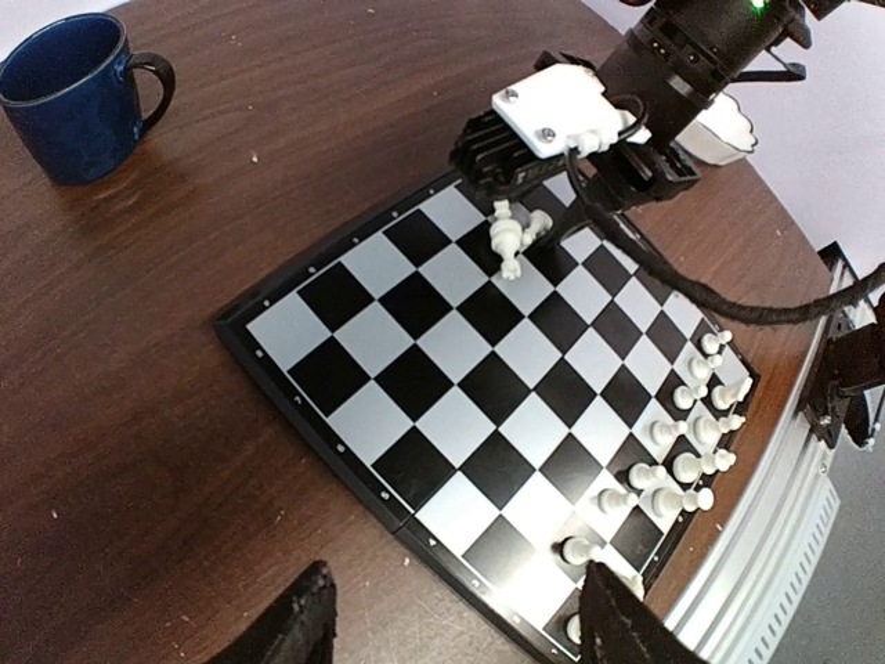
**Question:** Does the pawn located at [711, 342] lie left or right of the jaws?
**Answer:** right

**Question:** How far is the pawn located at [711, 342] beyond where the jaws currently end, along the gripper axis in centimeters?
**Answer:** 22.5

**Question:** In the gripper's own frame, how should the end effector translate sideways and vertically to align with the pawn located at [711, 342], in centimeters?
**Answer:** 18.8 to the right and 4.1 down

